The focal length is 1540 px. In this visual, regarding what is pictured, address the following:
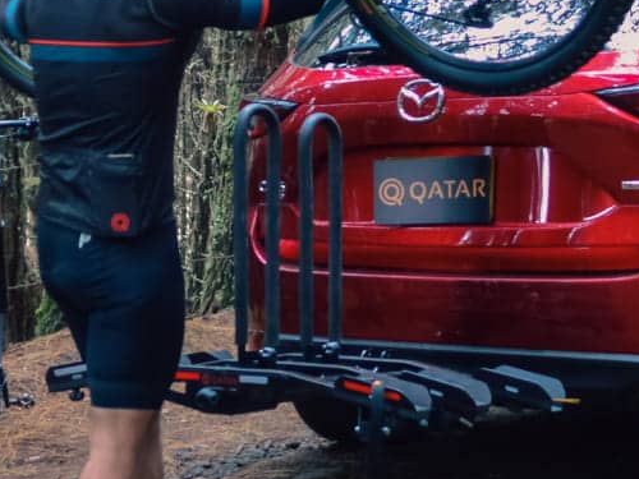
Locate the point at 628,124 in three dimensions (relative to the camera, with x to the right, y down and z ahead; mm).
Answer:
(809, -309, 4205)

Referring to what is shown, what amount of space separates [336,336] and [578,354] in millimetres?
652

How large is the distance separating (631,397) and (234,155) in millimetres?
1245

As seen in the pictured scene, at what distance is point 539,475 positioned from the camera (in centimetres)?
532

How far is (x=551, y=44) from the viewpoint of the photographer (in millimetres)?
4121

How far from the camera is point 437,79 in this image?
13.8 ft

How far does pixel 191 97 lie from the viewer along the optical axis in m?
14.4

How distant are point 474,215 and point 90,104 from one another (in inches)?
50.6

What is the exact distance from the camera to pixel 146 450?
3774 mm

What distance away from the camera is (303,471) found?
5.44 meters

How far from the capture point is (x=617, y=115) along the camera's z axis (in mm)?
4208

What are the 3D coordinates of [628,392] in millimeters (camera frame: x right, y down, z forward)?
(802, 400, 4221)

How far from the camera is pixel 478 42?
14.3 ft

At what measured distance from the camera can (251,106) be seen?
4426 mm

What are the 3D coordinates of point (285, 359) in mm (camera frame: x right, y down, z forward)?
(-101, 334, 4353)
